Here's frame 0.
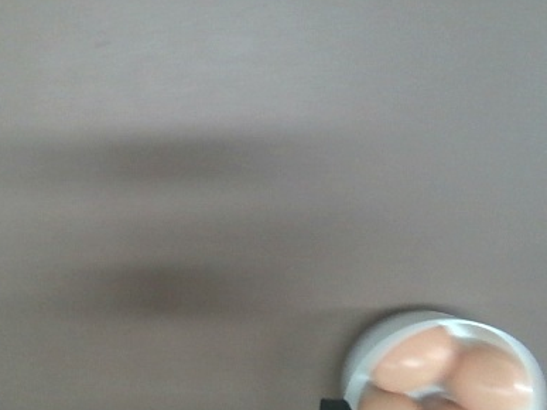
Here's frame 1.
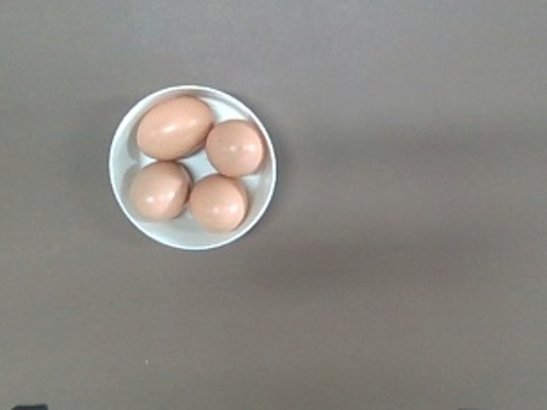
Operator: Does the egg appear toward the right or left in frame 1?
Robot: left
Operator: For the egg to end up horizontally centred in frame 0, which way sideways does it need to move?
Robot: left
